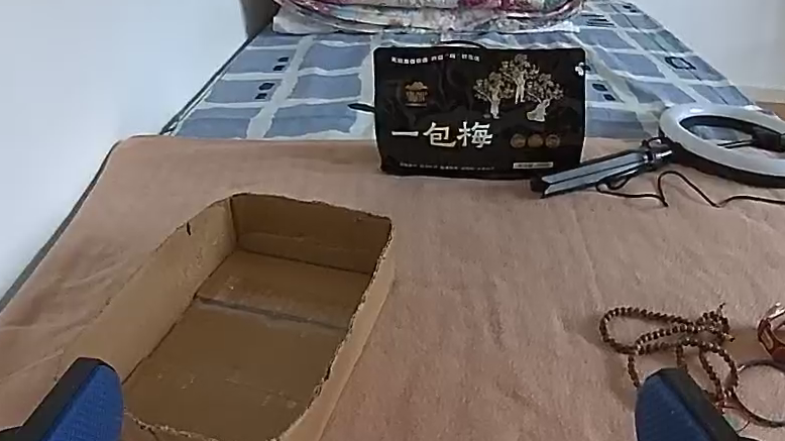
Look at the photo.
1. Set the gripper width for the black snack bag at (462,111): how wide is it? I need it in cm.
14.9 cm
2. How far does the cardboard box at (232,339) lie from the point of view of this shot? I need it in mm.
479 mm
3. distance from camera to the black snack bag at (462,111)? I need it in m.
0.689 m
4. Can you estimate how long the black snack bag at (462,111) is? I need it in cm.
23.7 cm
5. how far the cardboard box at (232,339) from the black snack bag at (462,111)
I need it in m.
0.364 m
